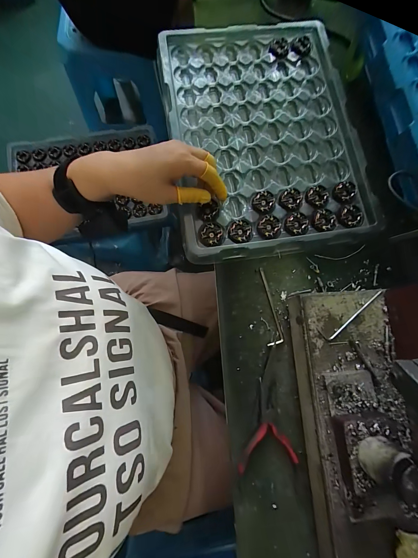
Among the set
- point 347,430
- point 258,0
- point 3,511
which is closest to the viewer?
point 3,511

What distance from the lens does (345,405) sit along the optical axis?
24.7cm

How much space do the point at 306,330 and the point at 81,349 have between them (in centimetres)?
22.7

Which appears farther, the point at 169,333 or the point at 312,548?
the point at 169,333

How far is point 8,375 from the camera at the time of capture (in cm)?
16.6

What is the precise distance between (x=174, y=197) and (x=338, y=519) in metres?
0.38

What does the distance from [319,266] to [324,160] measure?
0.532 feet

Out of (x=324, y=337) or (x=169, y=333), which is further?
(x=169, y=333)

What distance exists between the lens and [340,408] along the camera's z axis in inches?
9.71

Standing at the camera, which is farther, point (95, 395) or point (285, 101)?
point (285, 101)

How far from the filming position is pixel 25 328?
0.598 ft

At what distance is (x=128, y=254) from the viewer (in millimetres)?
670

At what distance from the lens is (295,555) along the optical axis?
269mm

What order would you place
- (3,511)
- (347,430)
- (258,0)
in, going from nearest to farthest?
(3,511), (347,430), (258,0)

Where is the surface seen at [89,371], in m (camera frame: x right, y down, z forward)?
(-0.100, 0.077, 0.205)

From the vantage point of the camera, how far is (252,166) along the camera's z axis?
357 mm

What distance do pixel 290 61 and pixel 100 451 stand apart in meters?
0.57

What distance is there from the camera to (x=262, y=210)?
0.34 metres

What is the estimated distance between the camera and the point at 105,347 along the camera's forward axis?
0.728 feet

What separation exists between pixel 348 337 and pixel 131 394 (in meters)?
0.24

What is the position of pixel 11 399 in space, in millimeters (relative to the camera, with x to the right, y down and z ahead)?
(-132, 80, 163)

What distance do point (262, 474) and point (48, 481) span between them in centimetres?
23.2

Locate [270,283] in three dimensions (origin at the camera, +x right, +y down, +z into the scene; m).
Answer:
(0.084, 0.006, 0.333)
